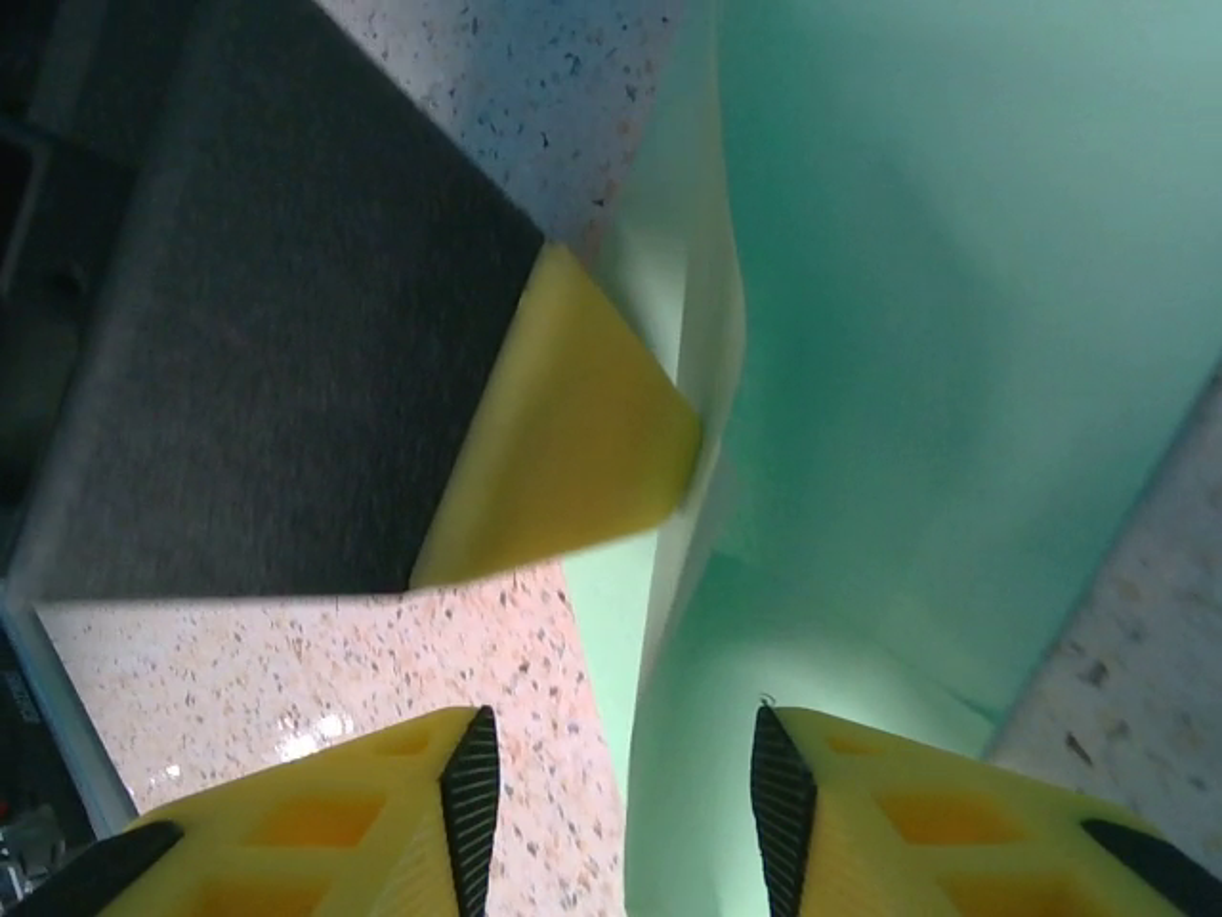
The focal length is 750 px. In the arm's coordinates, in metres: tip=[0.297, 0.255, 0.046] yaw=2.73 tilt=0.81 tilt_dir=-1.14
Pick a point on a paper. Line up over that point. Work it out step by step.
Paper: at (974, 190)
Spot straight below the gripper: (766, 682)
Offset right in the picture ≈ 0.033 m
Offset up in the picture ≈ 0.073 m
Picture right, in the arm's axes = (cos(yaw), sin(yaw)) = (cos(2.73), sin(2.73)) = (-0.916, 0.400)
Picture up, in the arm's axes = (-sin(yaw), cos(yaw)) = (-0.400, -0.916)
Move = offset right × picture right + offset up × picture up = 0.033 × (-0.916, 0.400) + 0.073 × (-0.400, -0.916) = (-0.059, -0.054) m
Target = tip + move = (0.297, 0.255) + (-0.059, -0.054) = (0.238, 0.201) m
Distance to move = √((-0.059)² + (-0.054)²) = 0.080 m
Lined up before moving (within 0.02 m)? 0.080 ≥ 0.02, so no
